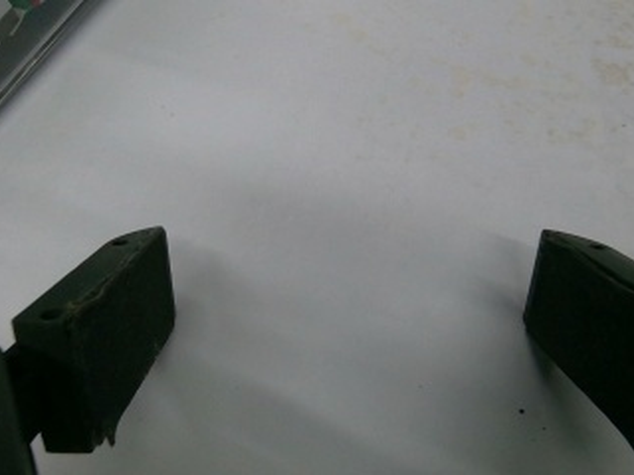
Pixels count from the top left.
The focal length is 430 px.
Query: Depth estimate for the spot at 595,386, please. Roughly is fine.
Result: Maybe 3 inches.
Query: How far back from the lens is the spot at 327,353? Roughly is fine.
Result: The camera is 5 inches from the spot at 327,353.
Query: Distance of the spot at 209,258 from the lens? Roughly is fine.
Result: Its depth is about 6 inches.
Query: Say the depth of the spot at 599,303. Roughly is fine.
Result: I'd say 3 inches.
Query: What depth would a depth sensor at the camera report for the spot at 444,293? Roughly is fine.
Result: 6 inches or so.
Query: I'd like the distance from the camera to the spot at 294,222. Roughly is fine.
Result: Estimated at 6 inches.
